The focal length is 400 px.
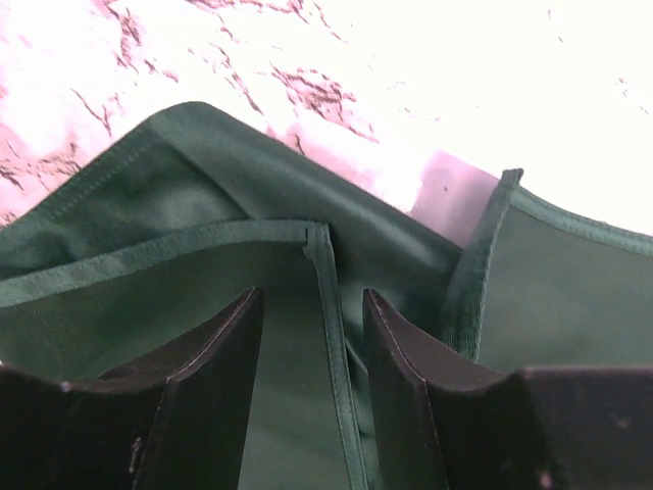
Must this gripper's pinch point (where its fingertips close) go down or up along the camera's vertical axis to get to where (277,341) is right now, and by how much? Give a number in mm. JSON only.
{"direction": "down", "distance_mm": 19}

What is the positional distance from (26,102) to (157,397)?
0.131 metres

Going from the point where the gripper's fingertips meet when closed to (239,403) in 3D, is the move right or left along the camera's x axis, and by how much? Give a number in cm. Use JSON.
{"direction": "left", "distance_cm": 2.0}

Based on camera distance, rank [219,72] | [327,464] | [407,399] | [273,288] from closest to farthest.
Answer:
[407,399], [219,72], [273,288], [327,464]

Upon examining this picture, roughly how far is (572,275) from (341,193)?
107 millimetres

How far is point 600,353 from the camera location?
0.178 m

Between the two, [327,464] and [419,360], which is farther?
[327,464]

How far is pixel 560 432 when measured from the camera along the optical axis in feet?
0.105

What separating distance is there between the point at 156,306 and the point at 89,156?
0.199 feet

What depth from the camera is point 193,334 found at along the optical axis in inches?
3.97

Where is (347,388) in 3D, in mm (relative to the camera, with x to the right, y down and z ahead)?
(8, 60, 173)

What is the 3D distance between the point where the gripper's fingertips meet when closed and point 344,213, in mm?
34

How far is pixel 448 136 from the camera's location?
0.152 metres

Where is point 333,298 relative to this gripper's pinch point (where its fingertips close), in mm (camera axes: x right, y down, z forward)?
(8, 1, 12)

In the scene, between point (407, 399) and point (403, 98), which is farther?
point (403, 98)

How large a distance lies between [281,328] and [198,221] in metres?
0.054

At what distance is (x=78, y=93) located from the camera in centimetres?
13.8

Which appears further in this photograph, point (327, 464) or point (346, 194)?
point (327, 464)

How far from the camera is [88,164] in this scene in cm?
14.1

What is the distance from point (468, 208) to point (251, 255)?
88 millimetres

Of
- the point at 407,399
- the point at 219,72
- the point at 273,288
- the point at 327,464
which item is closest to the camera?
the point at 407,399

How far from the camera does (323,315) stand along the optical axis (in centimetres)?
16.4

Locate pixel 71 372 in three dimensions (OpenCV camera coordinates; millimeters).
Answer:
(-103, 49, 159)

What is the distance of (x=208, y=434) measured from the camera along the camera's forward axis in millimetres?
87

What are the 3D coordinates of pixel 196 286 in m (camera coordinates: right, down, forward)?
(-0.052, 0.014, 0.157)

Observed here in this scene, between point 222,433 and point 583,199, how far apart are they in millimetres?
159

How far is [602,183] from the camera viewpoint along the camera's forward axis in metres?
0.161
